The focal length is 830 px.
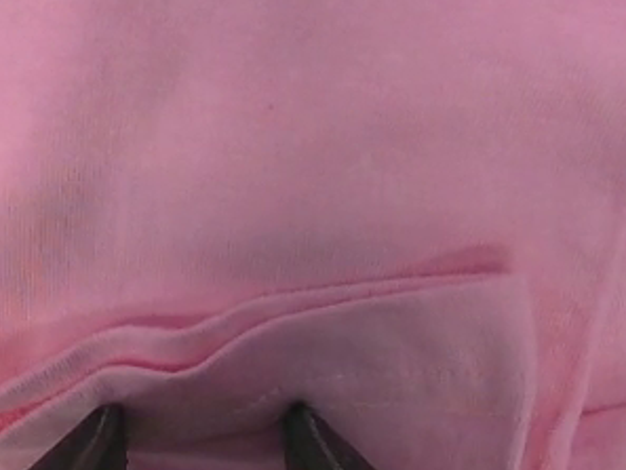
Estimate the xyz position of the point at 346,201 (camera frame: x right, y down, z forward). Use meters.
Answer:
(0.005, -0.005, 0.143)

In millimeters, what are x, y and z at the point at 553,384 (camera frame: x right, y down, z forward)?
(43, 27, 154)

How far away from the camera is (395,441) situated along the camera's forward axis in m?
0.155

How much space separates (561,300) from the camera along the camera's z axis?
15.0 centimetres

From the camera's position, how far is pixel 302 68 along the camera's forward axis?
138 millimetres

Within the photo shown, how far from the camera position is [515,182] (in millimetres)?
145

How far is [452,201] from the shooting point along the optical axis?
0.475 feet

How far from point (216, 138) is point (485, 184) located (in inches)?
1.80

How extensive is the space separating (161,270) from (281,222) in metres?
0.023

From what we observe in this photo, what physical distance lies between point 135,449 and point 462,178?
77mm

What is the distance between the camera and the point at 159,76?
13.8 centimetres

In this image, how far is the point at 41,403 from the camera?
149 millimetres

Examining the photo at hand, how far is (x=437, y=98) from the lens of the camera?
140 mm

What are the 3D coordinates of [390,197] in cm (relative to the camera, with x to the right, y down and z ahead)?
(1.3, -0.6, 14.4)

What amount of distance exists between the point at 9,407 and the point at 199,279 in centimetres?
4.4

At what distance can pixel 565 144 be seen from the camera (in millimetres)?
143

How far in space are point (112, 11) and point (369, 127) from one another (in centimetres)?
4.6

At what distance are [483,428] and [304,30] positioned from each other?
0.077m
